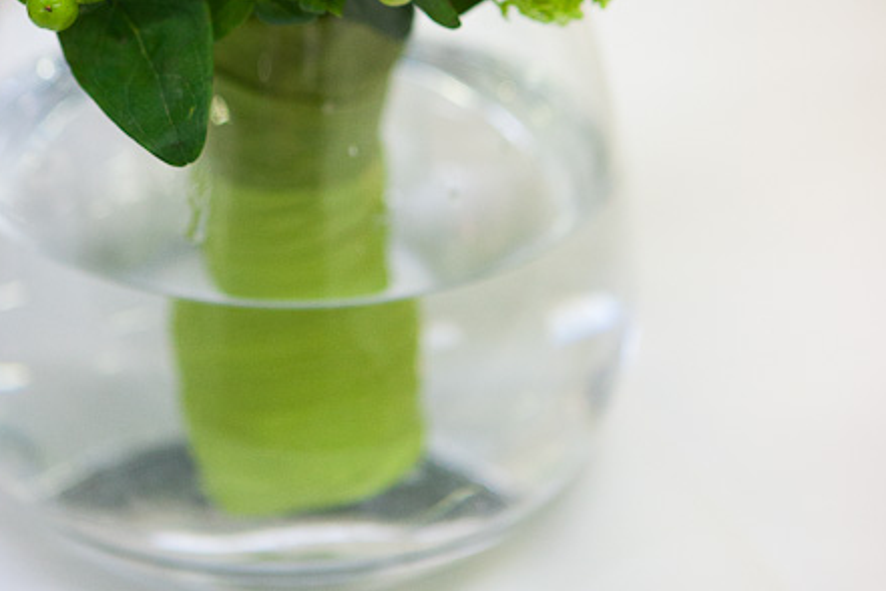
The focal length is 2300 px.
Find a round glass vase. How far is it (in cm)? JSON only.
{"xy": [292, 296], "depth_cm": 52.5}
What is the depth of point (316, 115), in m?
0.516
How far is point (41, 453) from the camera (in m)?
0.545
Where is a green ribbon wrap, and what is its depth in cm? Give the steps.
Position in the image: (298, 278)
Opposite edges: (298, 25), (298, 511)
Size in the image = 511 − 25 = 486 px
Real size ≈ 11.1 cm
Distance from the camera = focal length × real size / size in the image = 2300 × 11.1 / 486 = 52.5 cm
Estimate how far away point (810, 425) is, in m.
0.604
